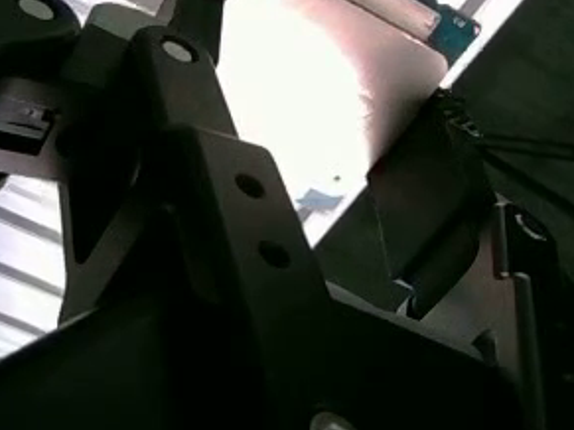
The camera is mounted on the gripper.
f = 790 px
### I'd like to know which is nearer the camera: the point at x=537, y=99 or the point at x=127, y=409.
the point at x=127, y=409

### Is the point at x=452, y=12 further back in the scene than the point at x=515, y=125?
nope

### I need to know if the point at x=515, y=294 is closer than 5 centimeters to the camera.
nope

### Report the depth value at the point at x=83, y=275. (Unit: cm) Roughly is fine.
10 centimeters

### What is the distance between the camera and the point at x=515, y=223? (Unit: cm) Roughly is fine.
12 centimeters

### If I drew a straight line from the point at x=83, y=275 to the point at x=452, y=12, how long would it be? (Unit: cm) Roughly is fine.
8 centimeters

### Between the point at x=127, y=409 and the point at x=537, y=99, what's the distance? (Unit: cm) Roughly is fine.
138 centimeters

